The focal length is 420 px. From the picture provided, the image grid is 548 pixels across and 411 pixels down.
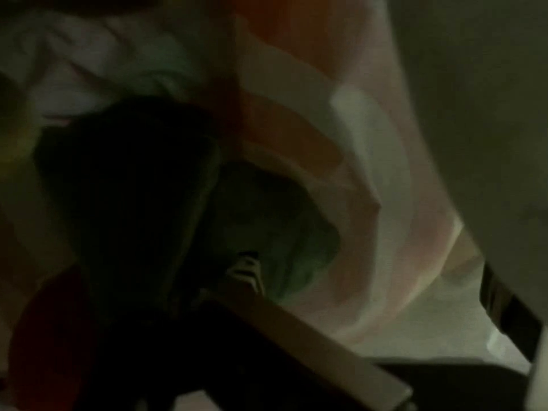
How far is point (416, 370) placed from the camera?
9.2cm

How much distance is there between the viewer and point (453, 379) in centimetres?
8.8

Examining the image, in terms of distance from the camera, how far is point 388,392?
72 millimetres

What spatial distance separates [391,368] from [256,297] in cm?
4.1

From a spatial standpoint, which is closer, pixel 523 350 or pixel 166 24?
pixel 523 350

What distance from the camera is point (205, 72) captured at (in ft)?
0.56

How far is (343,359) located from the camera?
0.09 meters

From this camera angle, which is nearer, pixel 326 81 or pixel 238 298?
pixel 238 298

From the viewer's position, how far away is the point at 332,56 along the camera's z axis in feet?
0.53

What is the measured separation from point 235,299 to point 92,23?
0.12 metres

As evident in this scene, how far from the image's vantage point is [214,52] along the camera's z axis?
0.17 m

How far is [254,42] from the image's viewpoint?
166 millimetres

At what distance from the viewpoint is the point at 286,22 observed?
0.523 ft

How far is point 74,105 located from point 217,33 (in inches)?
2.52

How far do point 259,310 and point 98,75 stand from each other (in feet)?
0.39

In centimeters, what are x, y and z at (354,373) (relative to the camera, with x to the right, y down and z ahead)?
(1.6, 3.3, 8.0)

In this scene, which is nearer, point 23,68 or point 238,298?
point 238,298

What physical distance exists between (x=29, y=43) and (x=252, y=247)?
0.11m

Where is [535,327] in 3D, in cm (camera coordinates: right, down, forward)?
(8.1, 3.8, 12.5)

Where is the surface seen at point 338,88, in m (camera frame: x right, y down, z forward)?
(0.026, -0.047, 0.166)

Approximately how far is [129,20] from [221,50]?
34mm
